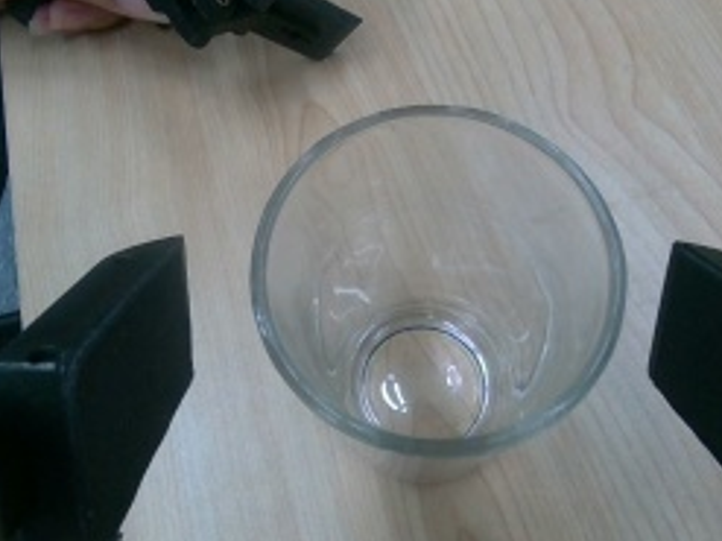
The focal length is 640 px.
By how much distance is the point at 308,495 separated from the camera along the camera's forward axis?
7.82 inches

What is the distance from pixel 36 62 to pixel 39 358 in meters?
0.255

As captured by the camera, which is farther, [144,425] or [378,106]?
[378,106]

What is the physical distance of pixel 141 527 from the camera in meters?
0.199

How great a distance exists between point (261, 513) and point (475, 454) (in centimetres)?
12.2

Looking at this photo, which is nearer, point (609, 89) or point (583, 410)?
point (583, 410)

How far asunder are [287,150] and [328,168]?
12.8 cm

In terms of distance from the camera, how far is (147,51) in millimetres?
272

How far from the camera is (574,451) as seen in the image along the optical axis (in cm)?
19.7

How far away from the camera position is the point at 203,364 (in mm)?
217

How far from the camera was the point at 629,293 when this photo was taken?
0.705 feet

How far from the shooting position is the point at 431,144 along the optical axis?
5.00 inches

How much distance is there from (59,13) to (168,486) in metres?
0.190

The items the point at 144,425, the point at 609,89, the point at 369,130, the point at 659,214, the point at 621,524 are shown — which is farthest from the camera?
the point at 609,89

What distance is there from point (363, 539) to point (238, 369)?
6.7 cm

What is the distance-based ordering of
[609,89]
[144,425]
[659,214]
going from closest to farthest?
1. [144,425]
2. [659,214]
3. [609,89]

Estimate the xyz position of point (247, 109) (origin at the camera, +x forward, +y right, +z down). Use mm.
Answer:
(256, -46, -65)

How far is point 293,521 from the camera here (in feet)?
0.644

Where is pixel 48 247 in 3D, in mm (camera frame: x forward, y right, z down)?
(239, -118, -9)

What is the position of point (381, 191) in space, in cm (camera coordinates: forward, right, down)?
(13.8, 0.5, -1.7)

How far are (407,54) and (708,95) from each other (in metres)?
0.118

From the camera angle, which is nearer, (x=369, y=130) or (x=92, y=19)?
(x=369, y=130)

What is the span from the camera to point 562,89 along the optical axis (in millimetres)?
247
